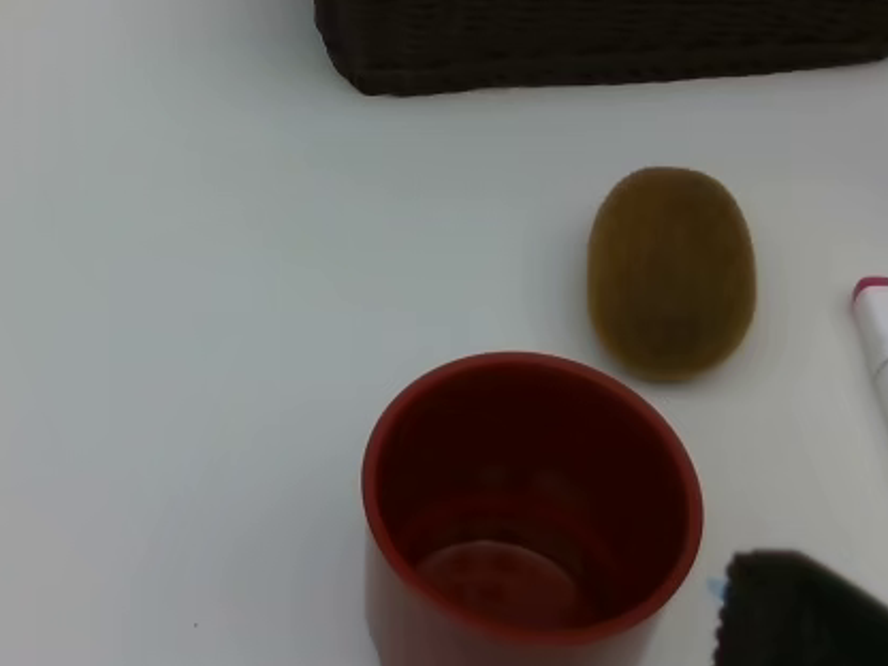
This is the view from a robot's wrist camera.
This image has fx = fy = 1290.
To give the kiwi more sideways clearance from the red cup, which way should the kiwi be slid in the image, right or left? Right.
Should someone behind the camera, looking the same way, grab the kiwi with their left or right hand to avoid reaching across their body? Right.
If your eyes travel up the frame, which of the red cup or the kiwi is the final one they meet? The kiwi.
